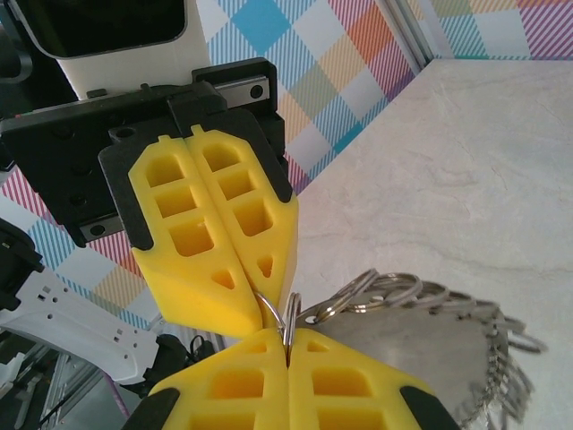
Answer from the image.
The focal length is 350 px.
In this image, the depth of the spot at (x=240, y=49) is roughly 26.7 inches.
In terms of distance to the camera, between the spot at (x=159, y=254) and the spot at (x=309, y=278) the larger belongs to the spot at (x=309, y=278).
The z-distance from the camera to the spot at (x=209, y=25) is 25.3 inches.
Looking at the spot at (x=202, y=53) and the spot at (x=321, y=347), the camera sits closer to the spot at (x=321, y=347).
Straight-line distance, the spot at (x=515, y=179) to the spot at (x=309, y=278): 13.0 inches.
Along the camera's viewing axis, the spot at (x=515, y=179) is 18.0 inches out.
